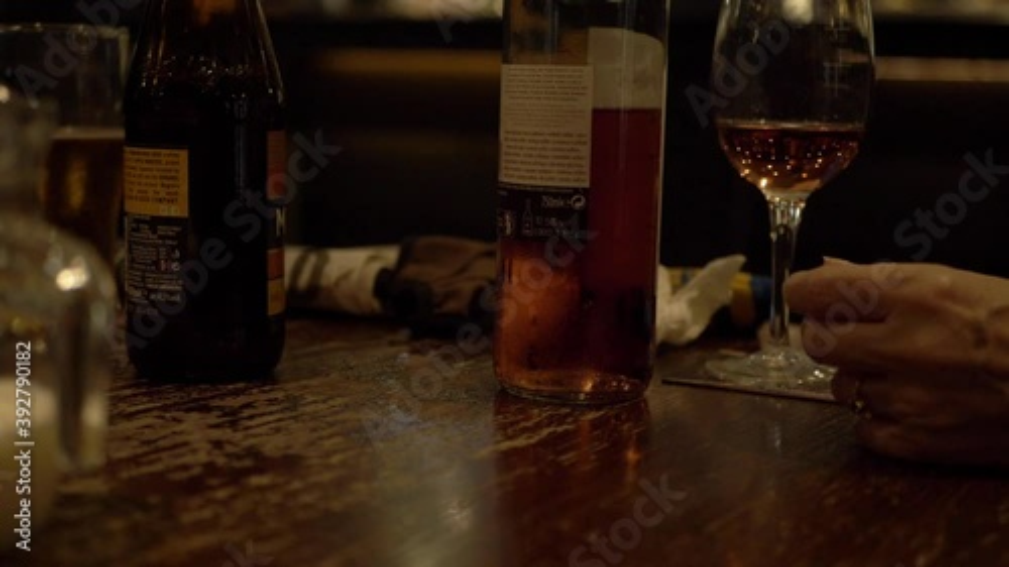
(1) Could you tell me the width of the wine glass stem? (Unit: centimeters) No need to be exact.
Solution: 1 cm
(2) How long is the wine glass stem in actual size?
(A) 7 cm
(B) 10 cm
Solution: (A)
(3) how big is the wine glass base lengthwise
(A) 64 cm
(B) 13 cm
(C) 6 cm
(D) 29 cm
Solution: (C)
